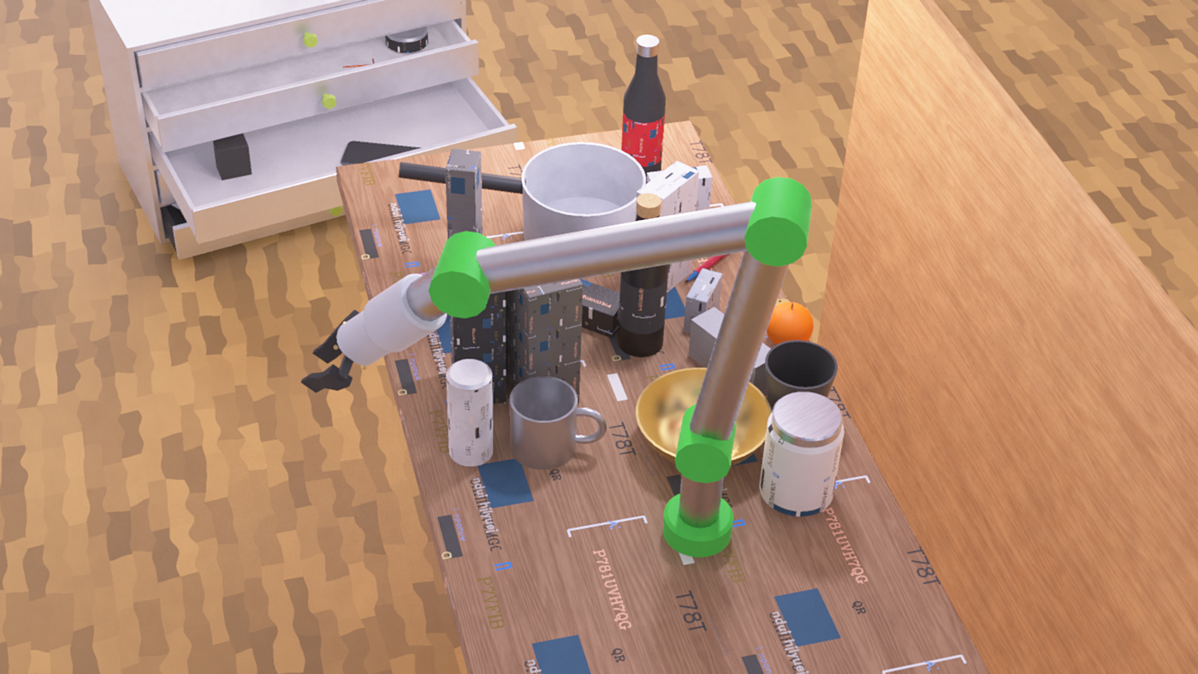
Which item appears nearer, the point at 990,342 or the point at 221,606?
the point at 990,342

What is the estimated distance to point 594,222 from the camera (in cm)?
233.4

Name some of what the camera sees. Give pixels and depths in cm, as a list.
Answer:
- pot (563,188): 249.2 cm
- cup (798,369): 217.7 cm

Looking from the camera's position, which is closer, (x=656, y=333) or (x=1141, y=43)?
(x=656, y=333)

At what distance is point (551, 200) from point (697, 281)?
316 mm

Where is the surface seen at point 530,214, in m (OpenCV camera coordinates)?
(-0.094, -0.167, 2.375)

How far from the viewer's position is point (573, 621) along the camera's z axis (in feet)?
6.32

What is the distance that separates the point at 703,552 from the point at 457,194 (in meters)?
0.59

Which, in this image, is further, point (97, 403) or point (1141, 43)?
point (1141, 43)

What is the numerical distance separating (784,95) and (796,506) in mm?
2010

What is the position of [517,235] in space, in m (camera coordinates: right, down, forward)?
(-0.114, -0.142, 2.442)

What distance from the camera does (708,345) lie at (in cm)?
221.9

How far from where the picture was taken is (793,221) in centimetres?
167.6

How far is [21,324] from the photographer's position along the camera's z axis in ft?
10.63

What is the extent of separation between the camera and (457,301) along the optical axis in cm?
176.1

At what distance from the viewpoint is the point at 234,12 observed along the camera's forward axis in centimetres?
323.8

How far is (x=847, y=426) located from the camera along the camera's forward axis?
7.128ft

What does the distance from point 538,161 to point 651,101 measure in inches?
7.05
